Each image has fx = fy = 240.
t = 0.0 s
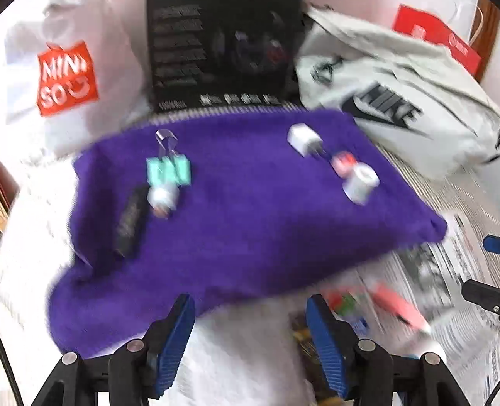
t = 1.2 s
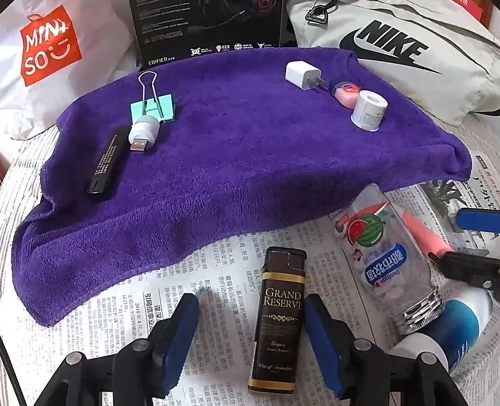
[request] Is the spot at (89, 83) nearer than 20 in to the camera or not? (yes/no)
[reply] Yes.
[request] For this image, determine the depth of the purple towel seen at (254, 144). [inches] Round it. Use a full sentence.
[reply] Seen from the camera, the purple towel seen at (254, 144) lies at a depth of 7 in.
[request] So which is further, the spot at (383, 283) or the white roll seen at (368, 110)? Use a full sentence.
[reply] In this photo, of the spot at (383, 283) and the white roll seen at (368, 110), the more distant one is the white roll seen at (368, 110).
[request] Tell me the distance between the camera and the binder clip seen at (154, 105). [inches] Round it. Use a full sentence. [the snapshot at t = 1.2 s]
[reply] The camera is separated from the binder clip seen at (154, 105) by 8 in.
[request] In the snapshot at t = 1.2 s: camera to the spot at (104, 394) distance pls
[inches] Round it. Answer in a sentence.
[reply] The camera's distance to the spot at (104, 394) comes out to 3 in.
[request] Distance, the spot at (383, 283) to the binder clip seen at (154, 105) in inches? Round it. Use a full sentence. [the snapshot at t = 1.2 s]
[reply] The estimated distance from the binder clip seen at (154, 105) to the spot at (383, 283) is 9 in.
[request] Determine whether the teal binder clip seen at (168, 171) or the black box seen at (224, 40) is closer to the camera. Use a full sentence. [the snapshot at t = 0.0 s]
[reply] Between the teal binder clip seen at (168, 171) and the black box seen at (224, 40), the lens is nearest to the teal binder clip.
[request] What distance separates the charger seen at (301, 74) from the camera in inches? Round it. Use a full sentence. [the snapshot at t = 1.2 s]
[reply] The depth at the charger seen at (301, 74) is 9 in.
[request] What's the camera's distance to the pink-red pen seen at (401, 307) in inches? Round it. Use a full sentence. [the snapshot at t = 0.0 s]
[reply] The distance from the camera to the pink-red pen seen at (401, 307) is 6 in.
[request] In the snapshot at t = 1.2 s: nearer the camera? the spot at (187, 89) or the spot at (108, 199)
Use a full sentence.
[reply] Measured from the camera, the closer of the spot at (187, 89) and the spot at (108, 199) is the spot at (108, 199).
